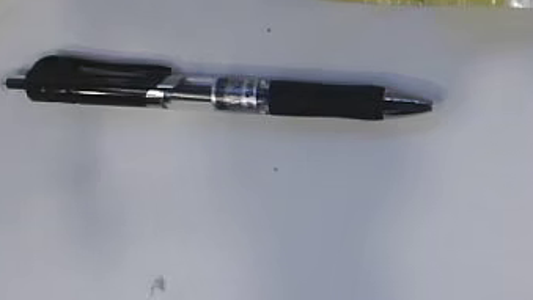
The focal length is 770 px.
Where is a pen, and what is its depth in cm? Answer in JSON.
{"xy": [69, 79], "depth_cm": 26.2}
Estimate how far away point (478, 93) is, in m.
0.254
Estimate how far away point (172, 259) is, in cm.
28.5
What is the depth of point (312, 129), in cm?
26.5
